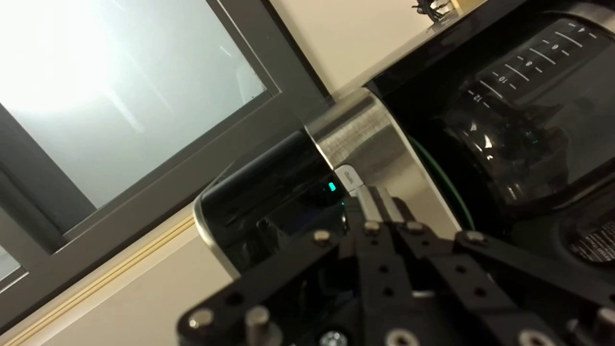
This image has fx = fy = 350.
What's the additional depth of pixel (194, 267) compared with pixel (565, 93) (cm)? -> 32.4
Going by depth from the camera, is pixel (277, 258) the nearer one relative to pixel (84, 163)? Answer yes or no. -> Yes
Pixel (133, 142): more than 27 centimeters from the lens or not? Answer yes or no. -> Yes
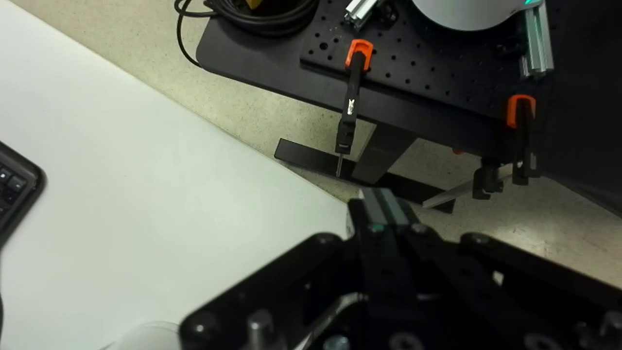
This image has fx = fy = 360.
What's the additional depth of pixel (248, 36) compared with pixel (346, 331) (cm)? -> 38.5
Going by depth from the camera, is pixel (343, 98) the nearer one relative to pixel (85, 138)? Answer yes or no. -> Yes
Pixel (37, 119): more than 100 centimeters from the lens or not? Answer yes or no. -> No
